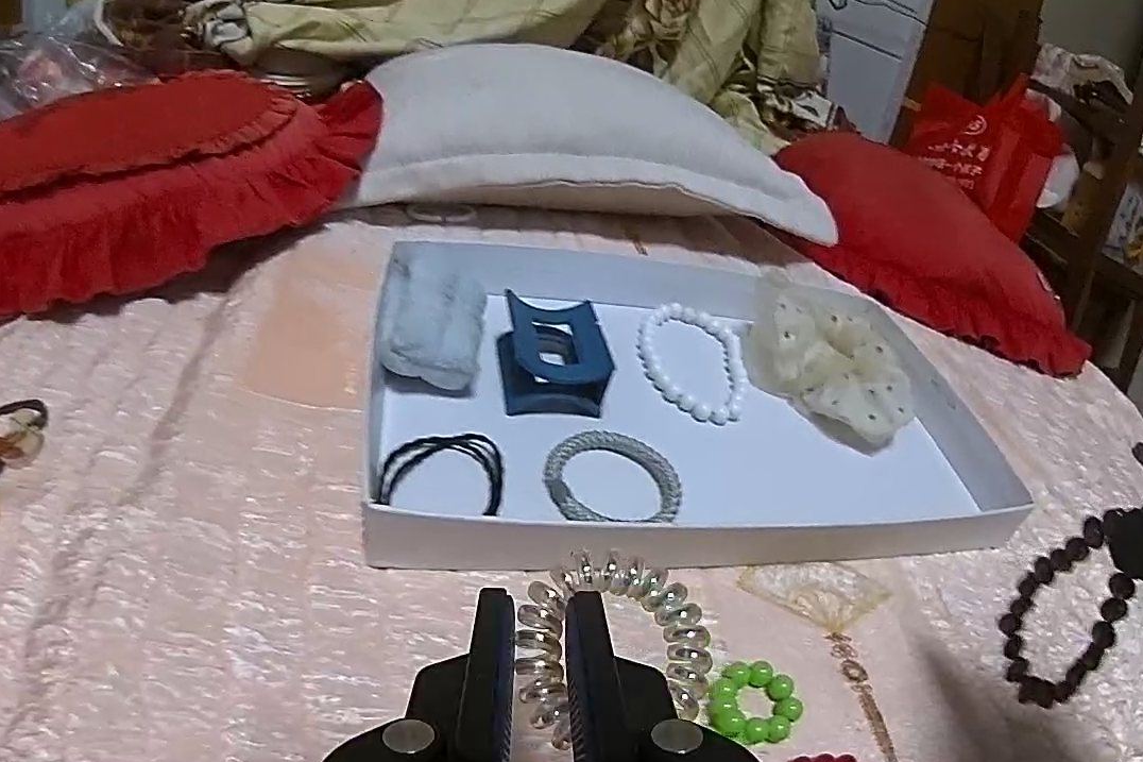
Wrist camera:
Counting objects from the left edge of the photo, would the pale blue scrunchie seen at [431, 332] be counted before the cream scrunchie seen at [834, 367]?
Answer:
yes
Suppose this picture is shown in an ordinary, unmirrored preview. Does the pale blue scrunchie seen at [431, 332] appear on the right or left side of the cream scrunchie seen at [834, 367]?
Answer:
left
